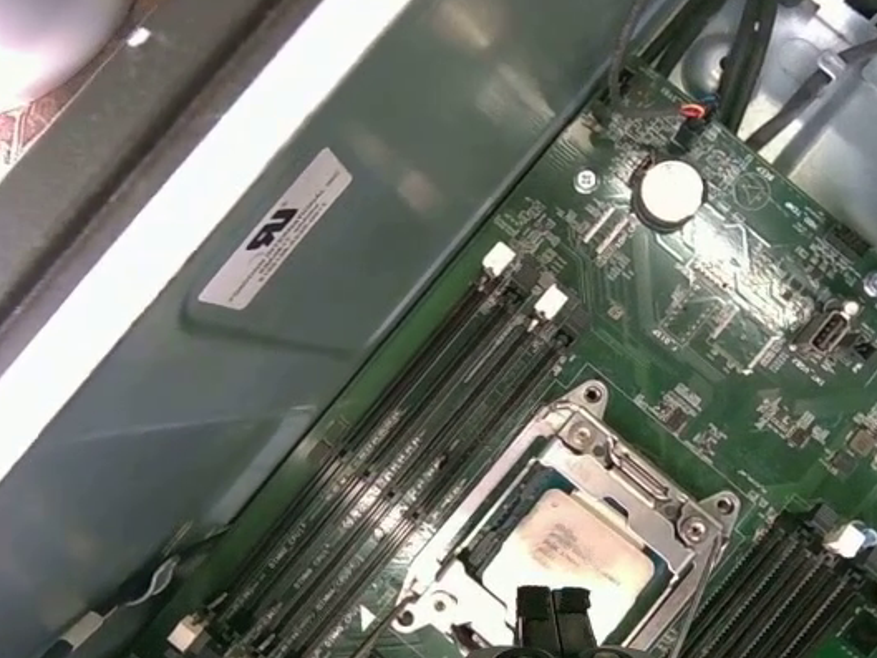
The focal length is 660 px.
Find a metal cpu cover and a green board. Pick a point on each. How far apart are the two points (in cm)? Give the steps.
Metal cpu cover: at (605, 526), depth ≈ 20.4 cm
Green board: at (698, 310), depth ≈ 21.4 cm
Difference across the image ≈ 7.5 cm
Depth difference = 21.4 - 20.4 = 1.0 cm
Total distance = sqrt(difference across the image^2 + depth difference^2) = sqrt(7.5^2 + 1.0^2) = 7.6 cm
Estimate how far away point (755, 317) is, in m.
0.21
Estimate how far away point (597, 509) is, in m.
0.21
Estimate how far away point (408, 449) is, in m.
0.21
